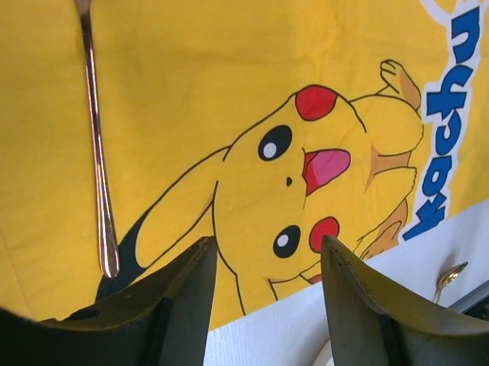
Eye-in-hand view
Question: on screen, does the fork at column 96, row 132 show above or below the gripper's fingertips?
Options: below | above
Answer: above

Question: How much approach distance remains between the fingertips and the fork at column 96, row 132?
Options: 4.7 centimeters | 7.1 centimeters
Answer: 7.1 centimeters

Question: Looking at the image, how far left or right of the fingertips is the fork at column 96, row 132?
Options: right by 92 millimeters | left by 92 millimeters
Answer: left by 92 millimeters

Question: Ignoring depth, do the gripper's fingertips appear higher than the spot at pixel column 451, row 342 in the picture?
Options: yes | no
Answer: yes

